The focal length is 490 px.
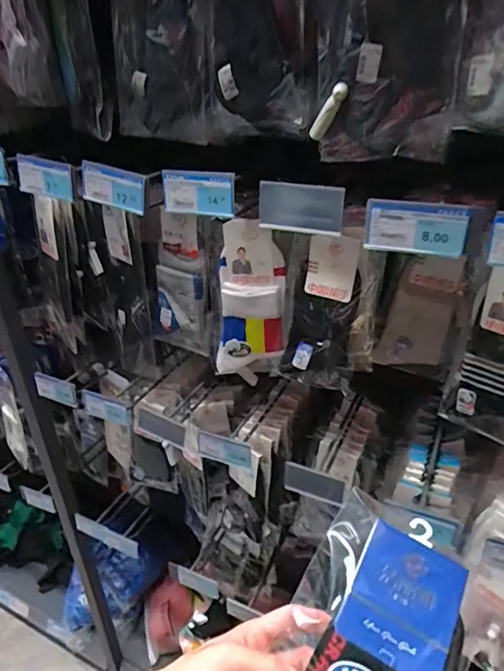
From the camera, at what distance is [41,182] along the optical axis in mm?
604

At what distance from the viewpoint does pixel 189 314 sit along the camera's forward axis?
733 millimetres

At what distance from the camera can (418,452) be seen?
761 millimetres

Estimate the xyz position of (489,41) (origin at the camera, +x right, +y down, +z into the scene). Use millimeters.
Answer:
(198, -244, 411)

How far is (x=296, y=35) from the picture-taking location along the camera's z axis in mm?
474

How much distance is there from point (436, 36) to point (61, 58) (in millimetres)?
460

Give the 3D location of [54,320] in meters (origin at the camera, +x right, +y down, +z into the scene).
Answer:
(-0.340, -0.026, 0.848)

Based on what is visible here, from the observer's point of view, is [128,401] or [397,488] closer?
[397,488]

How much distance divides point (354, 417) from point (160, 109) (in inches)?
21.10

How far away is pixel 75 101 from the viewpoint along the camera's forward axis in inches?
26.91

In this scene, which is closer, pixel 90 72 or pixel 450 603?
pixel 450 603

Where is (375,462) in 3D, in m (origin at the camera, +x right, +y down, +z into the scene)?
(0.188, 0.194, 0.754)

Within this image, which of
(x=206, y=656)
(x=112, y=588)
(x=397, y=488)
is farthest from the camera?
(x=112, y=588)

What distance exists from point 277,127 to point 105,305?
0.437 m

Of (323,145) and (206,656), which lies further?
(323,145)

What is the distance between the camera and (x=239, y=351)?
70.7 centimetres

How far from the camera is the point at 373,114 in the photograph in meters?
0.455

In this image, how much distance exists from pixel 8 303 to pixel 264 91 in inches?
27.61

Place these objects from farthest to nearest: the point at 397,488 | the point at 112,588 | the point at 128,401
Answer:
the point at 112,588 → the point at 128,401 → the point at 397,488

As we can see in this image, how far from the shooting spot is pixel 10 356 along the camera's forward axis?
1.108 metres

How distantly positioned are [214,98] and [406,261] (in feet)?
1.020

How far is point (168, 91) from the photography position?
0.564 meters

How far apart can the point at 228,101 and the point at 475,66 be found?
0.789 ft
